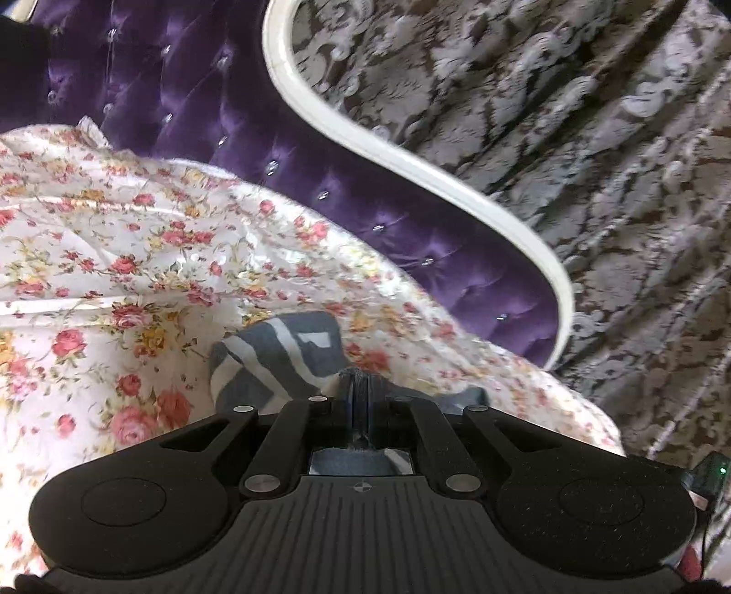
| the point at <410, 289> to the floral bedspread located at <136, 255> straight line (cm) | 37.8 |
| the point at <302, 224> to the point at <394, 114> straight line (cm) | 23.0 |
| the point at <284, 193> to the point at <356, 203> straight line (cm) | 11.1 |
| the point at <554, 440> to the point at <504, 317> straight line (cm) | 55.8 |
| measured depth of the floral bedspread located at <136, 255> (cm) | 25.4 |
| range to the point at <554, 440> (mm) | 71 |
